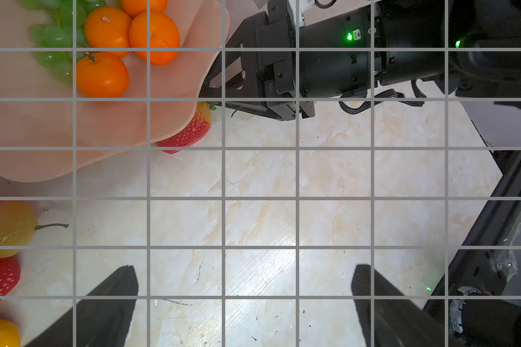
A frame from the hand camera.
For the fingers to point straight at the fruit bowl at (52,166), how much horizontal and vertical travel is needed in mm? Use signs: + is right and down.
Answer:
-120, -13
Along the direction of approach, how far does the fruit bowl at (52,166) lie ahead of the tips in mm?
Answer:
64
